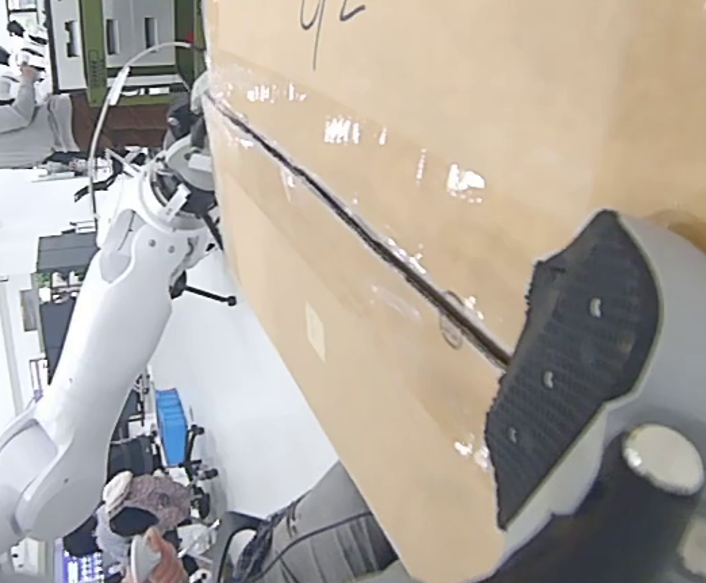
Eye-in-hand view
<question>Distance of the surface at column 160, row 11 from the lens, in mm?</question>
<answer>I'd estimate 1802 millimeters.</answer>
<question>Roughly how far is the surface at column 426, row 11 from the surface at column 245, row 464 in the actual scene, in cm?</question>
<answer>Around 363.1 centimeters, point to point.</answer>
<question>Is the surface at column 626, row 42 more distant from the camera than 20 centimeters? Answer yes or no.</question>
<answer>No</answer>
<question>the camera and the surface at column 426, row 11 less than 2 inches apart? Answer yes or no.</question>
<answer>No</answer>
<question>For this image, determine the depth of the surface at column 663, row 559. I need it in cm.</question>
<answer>I'd estimate 7.3 centimeters.</answer>
